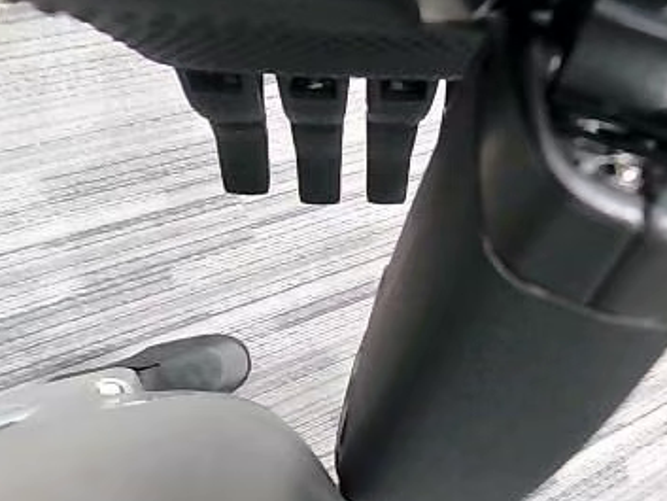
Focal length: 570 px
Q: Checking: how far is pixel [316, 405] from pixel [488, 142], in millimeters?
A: 572 millimeters.
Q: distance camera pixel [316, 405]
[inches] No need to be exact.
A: 24 inches.
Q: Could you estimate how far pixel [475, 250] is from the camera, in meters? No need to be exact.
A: 0.07 meters.
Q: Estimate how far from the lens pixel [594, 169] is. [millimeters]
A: 62 millimeters.
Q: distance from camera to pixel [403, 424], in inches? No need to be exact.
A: 4 inches.
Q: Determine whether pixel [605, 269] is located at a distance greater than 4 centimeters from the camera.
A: Yes.
